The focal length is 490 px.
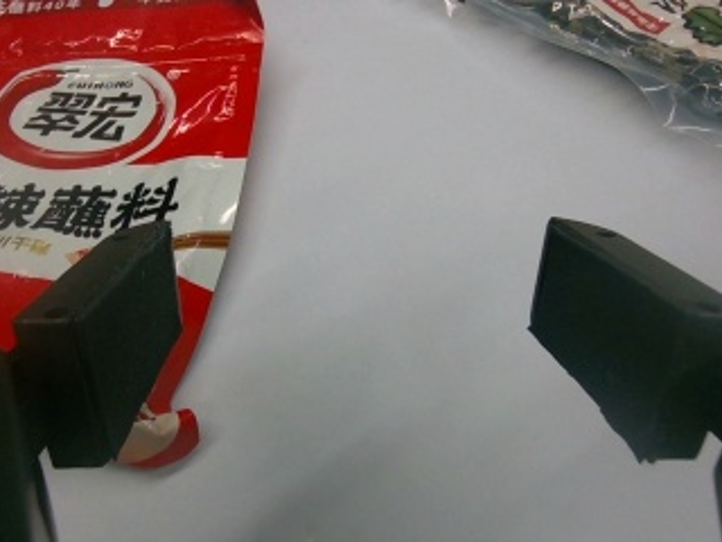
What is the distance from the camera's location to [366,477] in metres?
0.140

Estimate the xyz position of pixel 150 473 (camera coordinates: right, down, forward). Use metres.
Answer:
(-0.060, 0.058, 0.135)

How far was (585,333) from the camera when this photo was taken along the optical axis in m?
0.094

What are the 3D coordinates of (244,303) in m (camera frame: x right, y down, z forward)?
(-0.040, 0.011, 0.167)

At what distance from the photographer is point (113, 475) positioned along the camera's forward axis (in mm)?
134

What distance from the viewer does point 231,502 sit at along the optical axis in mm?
133

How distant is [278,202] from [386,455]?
0.103 m

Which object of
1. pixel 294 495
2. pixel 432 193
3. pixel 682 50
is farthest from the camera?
pixel 682 50

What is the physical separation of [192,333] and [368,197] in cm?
8.7

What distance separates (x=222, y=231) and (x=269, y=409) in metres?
0.064

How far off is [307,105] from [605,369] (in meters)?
0.180

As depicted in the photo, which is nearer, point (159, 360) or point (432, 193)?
point (159, 360)

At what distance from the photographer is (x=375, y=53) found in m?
0.252

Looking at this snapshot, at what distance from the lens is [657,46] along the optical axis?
0.232 m

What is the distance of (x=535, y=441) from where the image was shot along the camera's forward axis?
0.149 m

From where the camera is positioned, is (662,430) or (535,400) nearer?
(662,430)

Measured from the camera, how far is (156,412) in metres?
0.138

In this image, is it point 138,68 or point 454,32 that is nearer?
point 138,68

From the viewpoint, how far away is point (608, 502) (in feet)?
0.464

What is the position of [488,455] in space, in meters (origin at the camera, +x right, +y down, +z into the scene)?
(0.037, 0.054, 0.146)

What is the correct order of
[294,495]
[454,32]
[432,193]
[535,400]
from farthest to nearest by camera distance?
[454,32] > [432,193] > [535,400] > [294,495]

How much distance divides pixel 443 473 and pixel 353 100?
166 millimetres

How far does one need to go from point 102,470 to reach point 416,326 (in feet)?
0.346
